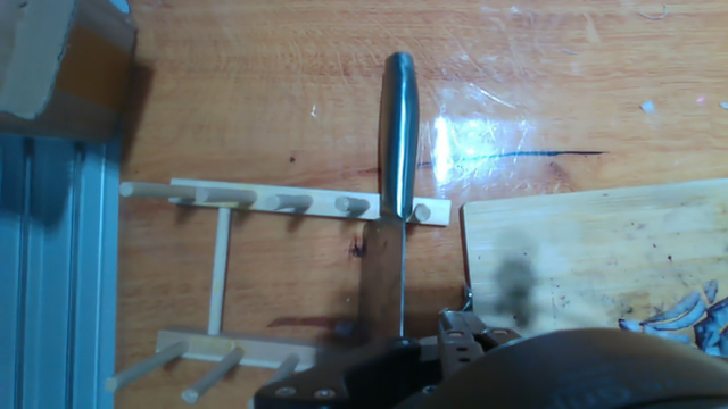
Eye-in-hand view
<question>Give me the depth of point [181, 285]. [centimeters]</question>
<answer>~40.9 cm.</answer>
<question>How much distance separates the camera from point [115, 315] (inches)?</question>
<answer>~16.3 in.</answer>
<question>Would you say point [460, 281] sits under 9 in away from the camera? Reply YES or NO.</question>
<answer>NO.</answer>
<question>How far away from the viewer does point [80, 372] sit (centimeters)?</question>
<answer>~41.6 cm.</answer>
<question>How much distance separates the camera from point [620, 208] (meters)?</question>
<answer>~0.364 m.</answer>
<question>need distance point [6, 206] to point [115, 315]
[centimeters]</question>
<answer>~13.0 cm.</answer>
